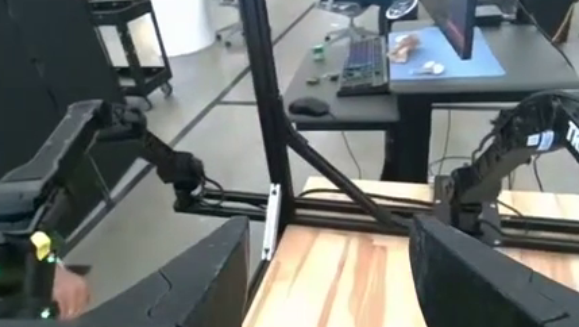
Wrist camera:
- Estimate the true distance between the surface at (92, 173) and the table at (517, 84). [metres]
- Approx. 2.3 meters
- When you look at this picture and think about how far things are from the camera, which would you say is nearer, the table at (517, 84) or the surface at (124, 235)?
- The table at (517, 84)
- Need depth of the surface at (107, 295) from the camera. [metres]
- Approx. 2.0 meters
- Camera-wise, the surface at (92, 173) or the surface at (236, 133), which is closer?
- The surface at (92, 173)
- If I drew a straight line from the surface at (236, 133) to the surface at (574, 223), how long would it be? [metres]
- Approx. 2.6 meters
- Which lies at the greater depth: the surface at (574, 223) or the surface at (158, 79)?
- The surface at (158, 79)
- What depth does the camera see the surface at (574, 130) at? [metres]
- Approx. 0.4 meters
